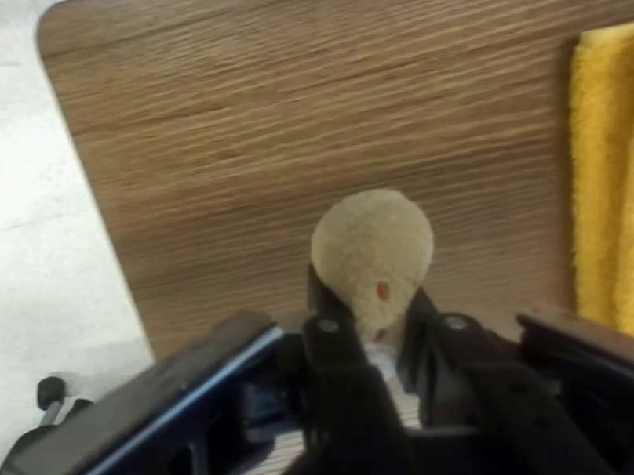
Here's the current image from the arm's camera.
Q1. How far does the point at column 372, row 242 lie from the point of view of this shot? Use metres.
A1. Around 0.157 m

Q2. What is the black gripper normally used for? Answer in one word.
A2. Grasping

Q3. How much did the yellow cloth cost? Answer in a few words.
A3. Can't tell from the photo.

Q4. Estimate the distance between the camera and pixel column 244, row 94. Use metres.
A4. Around 0.250 m

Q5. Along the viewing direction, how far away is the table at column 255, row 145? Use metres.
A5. Around 0.257 m

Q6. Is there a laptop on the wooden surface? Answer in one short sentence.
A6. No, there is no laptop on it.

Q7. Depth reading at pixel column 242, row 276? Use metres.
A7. Around 0.279 m

